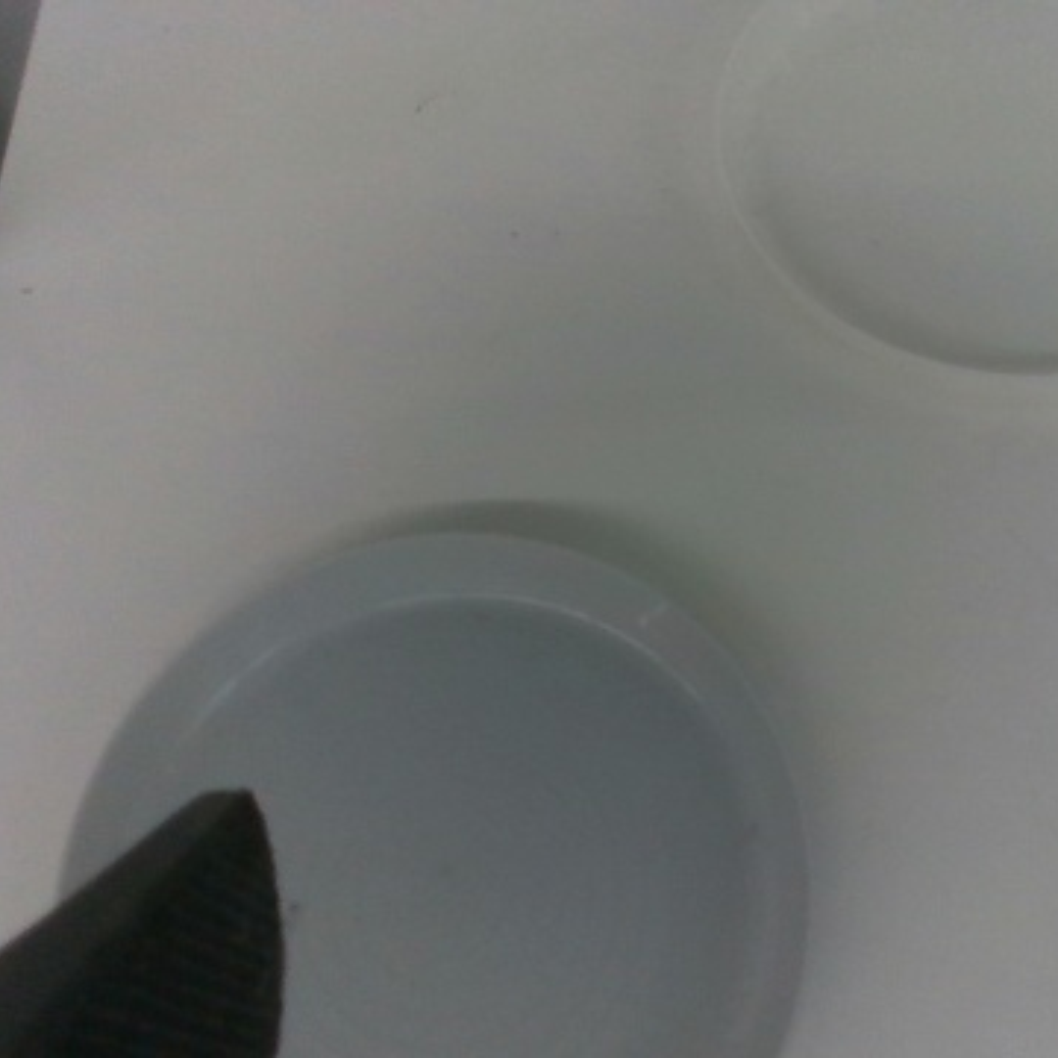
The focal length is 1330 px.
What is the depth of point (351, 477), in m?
0.400
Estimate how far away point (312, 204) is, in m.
0.445
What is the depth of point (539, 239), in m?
0.438
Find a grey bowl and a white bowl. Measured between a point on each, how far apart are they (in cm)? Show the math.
Grey bowl: pixel (456, 794), depth: about 35.4 cm
White bowl: pixel (1021, 177), depth: about 44.5 cm
Offset across the image: about 25.7 cm
Depth offset = 44.5 - 35.4 = 9.1 cm
Distance = sqrt(offset across the image^2 + depth offset^2) = sqrt(25.7^2 + 9.1^2) = 27.3 cm
